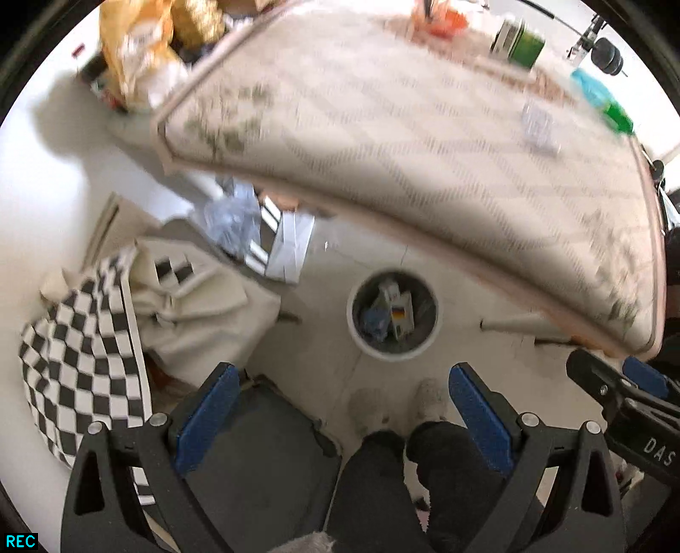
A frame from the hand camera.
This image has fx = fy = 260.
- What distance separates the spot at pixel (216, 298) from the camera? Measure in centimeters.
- ~44.7 cm
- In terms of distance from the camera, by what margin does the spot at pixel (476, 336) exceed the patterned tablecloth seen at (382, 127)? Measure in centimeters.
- ~67.5 cm
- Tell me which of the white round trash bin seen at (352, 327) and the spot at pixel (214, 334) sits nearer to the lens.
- the spot at pixel (214, 334)
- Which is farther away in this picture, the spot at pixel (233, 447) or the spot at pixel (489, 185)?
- the spot at pixel (233, 447)
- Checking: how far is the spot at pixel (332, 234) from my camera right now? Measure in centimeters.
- ~99.1 cm
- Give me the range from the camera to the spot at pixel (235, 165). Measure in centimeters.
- ~25.6 cm
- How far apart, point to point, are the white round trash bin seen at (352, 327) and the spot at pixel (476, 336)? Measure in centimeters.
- ~53.9 cm
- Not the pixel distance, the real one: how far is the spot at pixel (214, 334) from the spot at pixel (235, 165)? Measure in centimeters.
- ~33.2 cm
